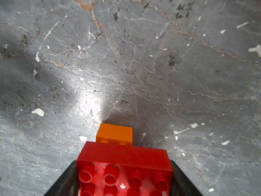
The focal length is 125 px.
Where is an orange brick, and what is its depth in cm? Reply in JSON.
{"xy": [114, 134], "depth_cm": 10.9}
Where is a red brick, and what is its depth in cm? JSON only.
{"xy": [124, 173], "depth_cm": 8.3}
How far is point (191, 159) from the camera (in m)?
0.132
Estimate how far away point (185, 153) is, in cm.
13.0
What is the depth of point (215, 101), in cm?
11.0
